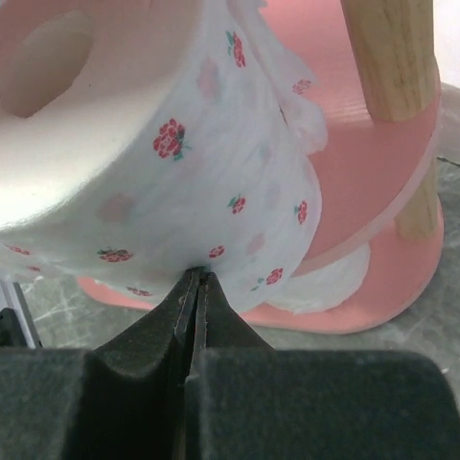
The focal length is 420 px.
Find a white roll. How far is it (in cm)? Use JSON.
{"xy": [316, 291], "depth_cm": 28.9}
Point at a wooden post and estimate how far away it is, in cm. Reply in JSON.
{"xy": [389, 24], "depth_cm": 14.5}
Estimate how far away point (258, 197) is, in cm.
13.6
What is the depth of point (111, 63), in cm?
10.5
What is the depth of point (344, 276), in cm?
29.8
